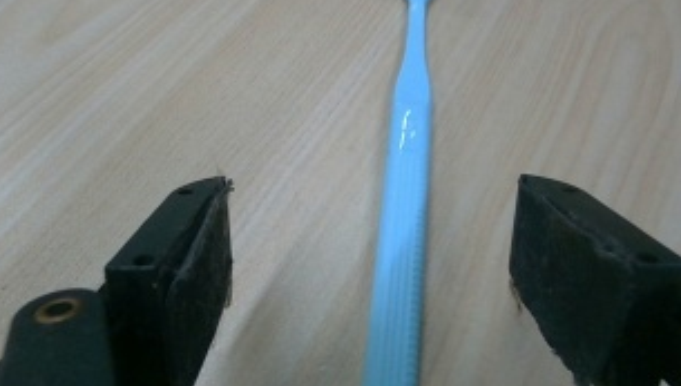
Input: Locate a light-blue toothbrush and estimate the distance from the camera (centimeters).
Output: (405, 208), 13.5 centimeters
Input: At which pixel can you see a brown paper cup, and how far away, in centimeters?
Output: brown paper cup not found
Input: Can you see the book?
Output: nope
